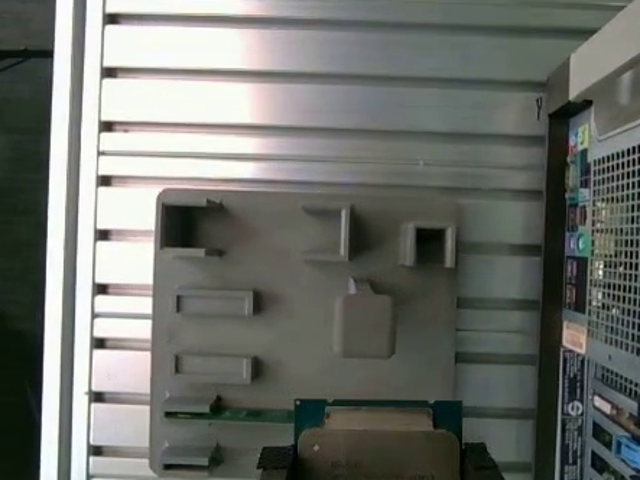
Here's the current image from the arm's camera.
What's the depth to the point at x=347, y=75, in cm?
42.0cm.
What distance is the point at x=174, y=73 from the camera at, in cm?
42.7cm.
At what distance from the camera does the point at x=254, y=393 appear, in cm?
41.3cm.
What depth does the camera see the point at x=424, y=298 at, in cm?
40.9cm.
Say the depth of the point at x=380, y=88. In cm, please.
41.8cm.
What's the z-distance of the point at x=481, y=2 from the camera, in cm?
41.4cm.
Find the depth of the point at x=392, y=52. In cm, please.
41.8cm.
